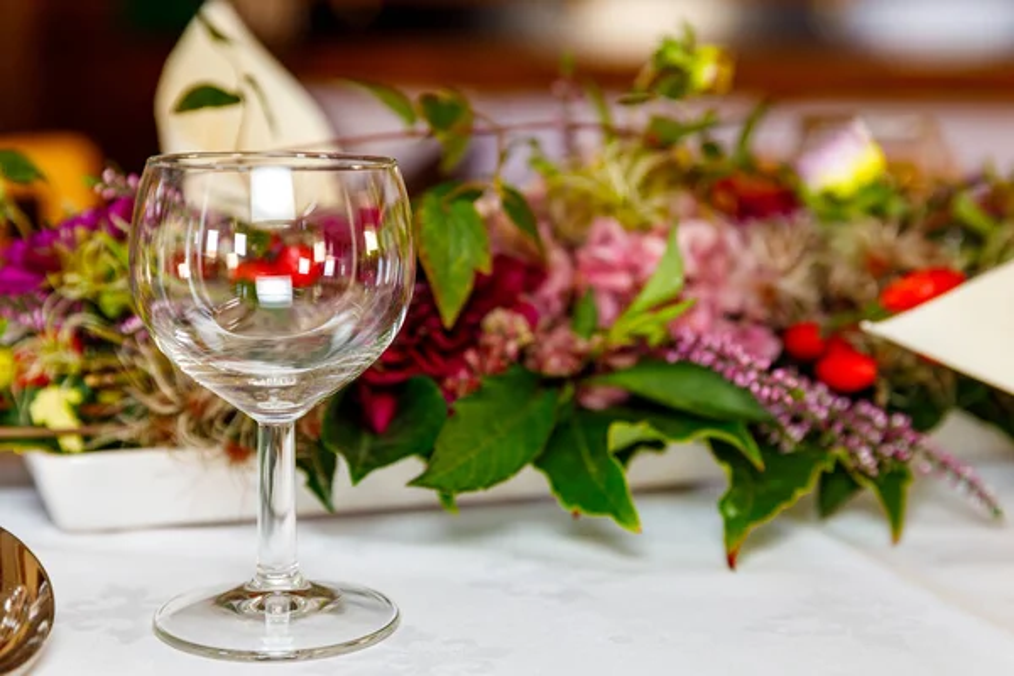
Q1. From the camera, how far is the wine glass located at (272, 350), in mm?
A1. 542

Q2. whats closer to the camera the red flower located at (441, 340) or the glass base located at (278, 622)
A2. glass base

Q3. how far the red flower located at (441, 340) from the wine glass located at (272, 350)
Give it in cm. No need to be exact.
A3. 12

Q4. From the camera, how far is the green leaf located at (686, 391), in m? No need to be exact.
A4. 0.66

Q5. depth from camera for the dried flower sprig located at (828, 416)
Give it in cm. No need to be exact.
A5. 67

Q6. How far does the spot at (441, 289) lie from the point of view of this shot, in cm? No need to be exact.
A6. 64

